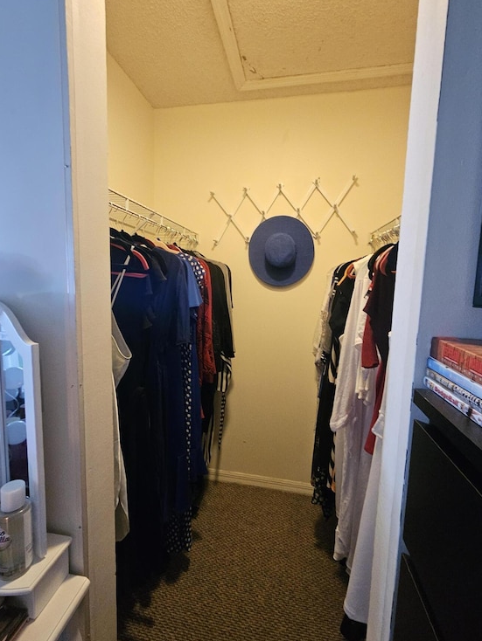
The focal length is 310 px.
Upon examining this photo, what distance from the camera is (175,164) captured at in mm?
2005

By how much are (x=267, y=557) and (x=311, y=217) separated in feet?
6.19

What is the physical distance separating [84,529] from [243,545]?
119 cm

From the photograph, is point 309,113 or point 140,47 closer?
point 140,47

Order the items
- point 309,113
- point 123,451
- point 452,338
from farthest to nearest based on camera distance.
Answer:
point 309,113, point 123,451, point 452,338

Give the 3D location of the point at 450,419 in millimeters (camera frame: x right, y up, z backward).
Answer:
(313, -150, -477)

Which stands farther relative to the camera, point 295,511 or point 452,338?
point 295,511

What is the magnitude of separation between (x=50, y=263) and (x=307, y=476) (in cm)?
201

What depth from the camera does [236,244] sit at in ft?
6.59

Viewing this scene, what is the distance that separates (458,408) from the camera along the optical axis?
19.7 inches

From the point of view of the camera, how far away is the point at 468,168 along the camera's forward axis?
1.90 ft

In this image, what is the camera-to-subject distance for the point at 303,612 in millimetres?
1309

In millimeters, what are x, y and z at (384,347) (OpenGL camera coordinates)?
(450, -85, -994)

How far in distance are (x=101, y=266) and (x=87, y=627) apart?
35.5 inches

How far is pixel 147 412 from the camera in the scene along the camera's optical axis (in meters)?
1.15

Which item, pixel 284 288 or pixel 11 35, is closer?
pixel 11 35

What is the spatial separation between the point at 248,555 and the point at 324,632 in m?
0.44

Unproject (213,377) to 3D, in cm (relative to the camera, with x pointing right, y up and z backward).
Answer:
(-16, -33, -178)

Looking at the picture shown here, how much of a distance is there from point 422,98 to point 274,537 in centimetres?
195

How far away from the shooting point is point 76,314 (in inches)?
26.5

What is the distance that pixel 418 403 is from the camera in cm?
59

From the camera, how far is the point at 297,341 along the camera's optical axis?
6.62 feet

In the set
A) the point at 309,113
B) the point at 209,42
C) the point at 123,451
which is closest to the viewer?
the point at 123,451
